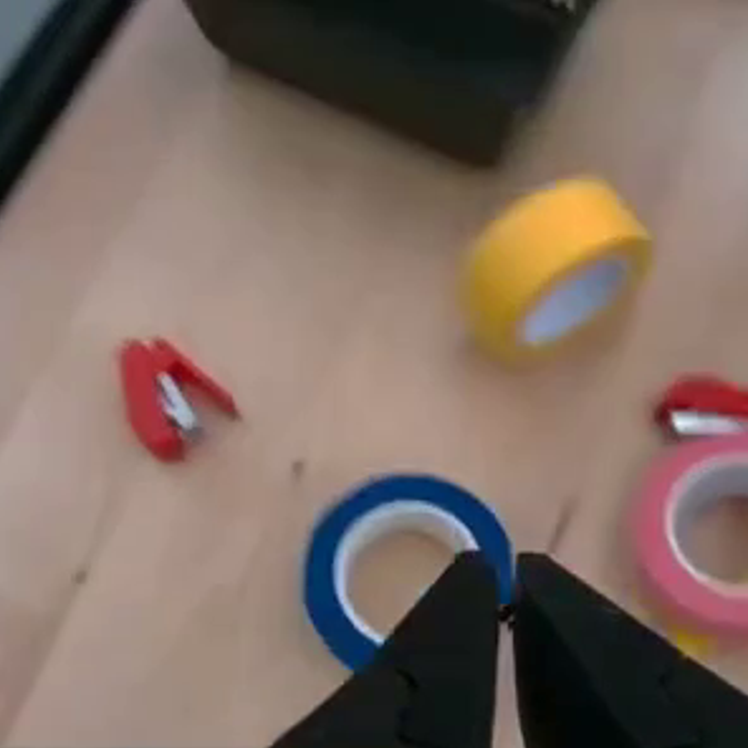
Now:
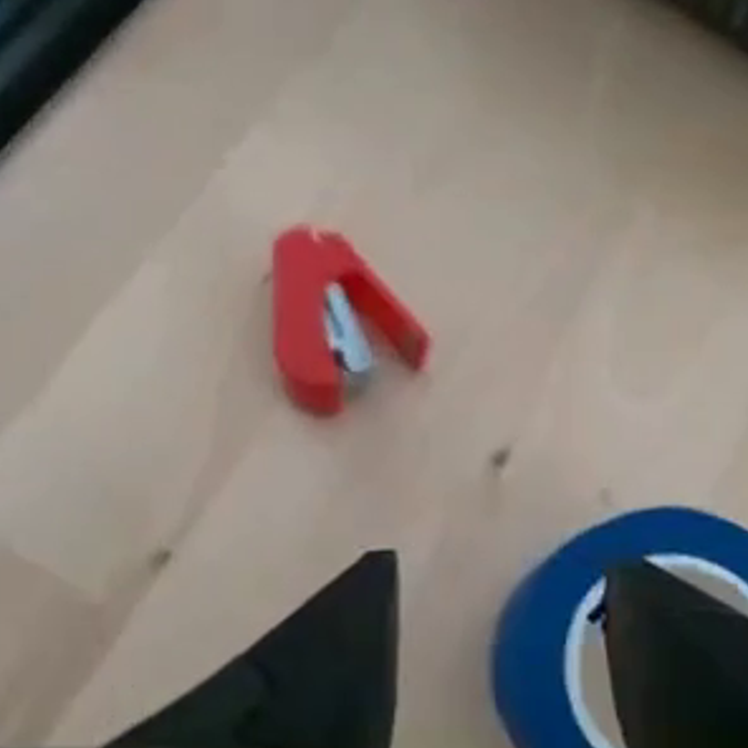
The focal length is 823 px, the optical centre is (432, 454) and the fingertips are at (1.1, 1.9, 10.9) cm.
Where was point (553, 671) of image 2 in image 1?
[334, 589]
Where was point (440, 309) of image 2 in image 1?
[247, 375]
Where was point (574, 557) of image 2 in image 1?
[340, 515]
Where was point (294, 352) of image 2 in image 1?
[143, 423]
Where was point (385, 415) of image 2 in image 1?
[219, 453]
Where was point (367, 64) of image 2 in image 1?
[173, 213]
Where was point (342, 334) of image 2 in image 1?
[174, 406]
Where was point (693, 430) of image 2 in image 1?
[426, 423]
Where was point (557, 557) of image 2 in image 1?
[330, 517]
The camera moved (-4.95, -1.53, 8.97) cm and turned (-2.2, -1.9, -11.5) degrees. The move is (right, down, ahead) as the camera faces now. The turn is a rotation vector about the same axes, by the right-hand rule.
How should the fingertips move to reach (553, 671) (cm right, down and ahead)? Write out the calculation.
In image 1: (334, 589)
Lens distortion: small
Without the rotation = (334, 589) rotated by (2.2, 1.9, 11.5) degrees = (340, 537)
Disparity in x = 340 - 553 = -213 px
Pixels from centre = 340 - 432 = -92 px
Depth = (focal length * move right - pixels from centre * move ahead) / disparity = (823 * (-4.95) - (-92) * 8.97) / (-213) = (-4073.85 - (-825.24)) / (-213) = -3248.61 / (-213) = 15.3 cm
Right of the camera = (x - centre x) * depth / focal length = (553 - 432) * 15.3 / 823 = 2.2 cm
Down from the camera = (y - centre y) * depth / focal length = (671 - 454) * 15.3 / 823 = 4.0 cm
From the fingertips = (right, down, depth) - fingertips = (2.2, 4.0, 15.3) - (1.1, 1.9, 10.9) = (1.1, 2.1, 4.4) cm
Between the fingers? no
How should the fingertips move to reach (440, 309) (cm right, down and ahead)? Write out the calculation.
In image 1: (247, 375)
Lens distortion: small
Without the rotation = (247, 375) rotated by (2.2, 1.9, 11.5) degrees = (297, 311)
Disparity in x = 297 - 440 = -143 px
Pixels from centre = 297 - 432 = -135 px
Depth = (focal length * move right - pixels from centre * move ahead) / disparity = (823 * (-4.95) - (-135) * 8.97) / (-143) = (-4073.85 - (-1210.95)) / (-143) = -2862.9 / (-143) = 20.0 cm
Right of the camera = (x - centre x) * depth / focal length = (440 - 432) * 20.0 / 823 = 0.2 cm
Down from the camera = (y - centre y) * depth / focal length = (309 - 454) * 20.0 / 823 = -3.5 cm
From the fingertips = (right, down, depth) - fingertips = (0.2, -3.5, 20.0) - (1.1, 1.9, 10.9) = (-0.9, -5.4, 9.1) cm
Between the fingers? no
